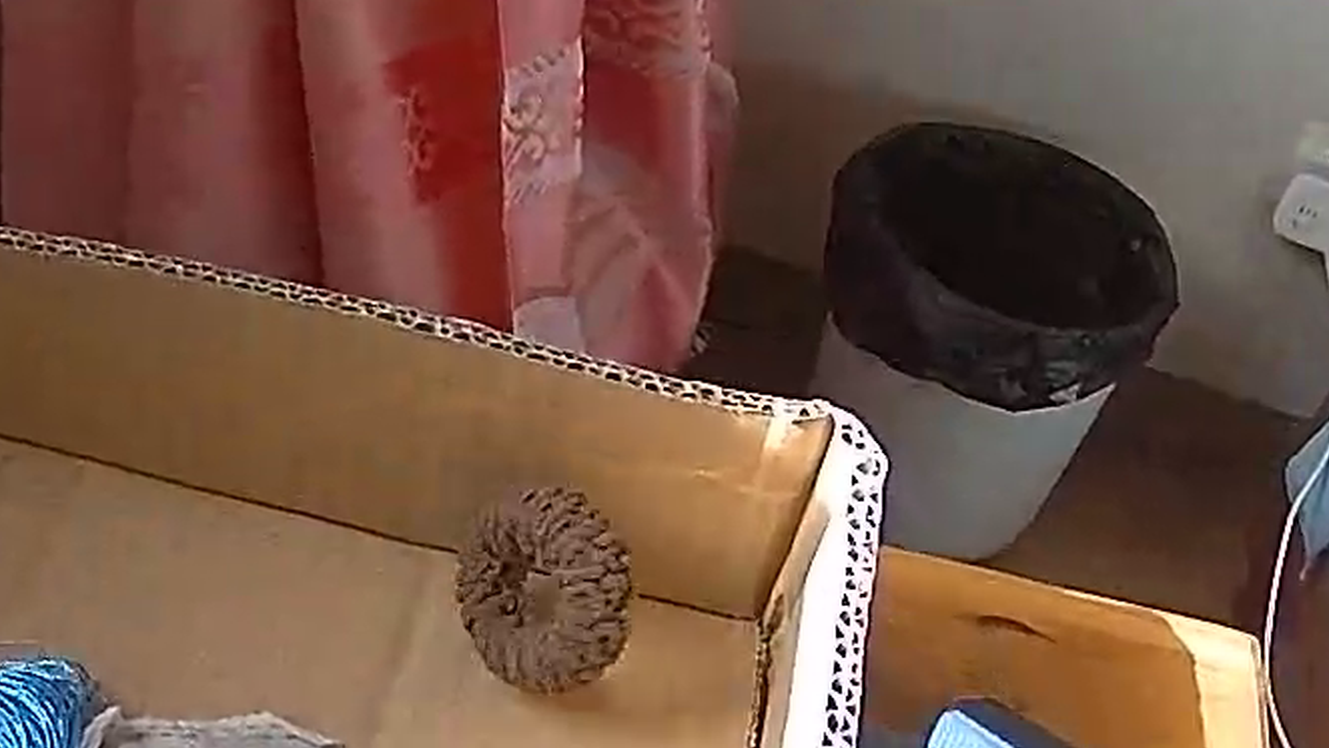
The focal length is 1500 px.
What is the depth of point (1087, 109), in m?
1.059
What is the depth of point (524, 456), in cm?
30.1
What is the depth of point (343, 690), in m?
0.297
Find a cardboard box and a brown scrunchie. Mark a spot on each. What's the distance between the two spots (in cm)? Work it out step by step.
Cardboard box: pixel (207, 486), depth ≈ 32.9 cm
Brown scrunchie: pixel (542, 568), depth ≈ 30.0 cm
Gap in the image plane ≈ 7.4 cm
Depth gap = 32.9 - 30.0 = 2.9 cm
Total distance = √(gap in the image plane² + depth gap²) = √(7.4² + 2.9²) = 7.9 cm
